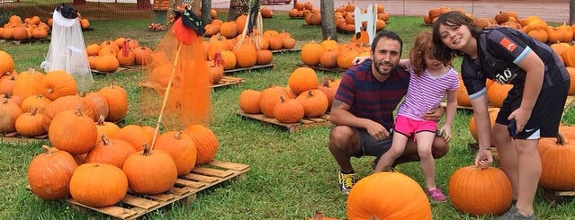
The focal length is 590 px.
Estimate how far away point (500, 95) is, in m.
5.844
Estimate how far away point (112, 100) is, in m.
5.816
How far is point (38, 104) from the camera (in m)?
5.488
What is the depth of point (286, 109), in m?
5.699
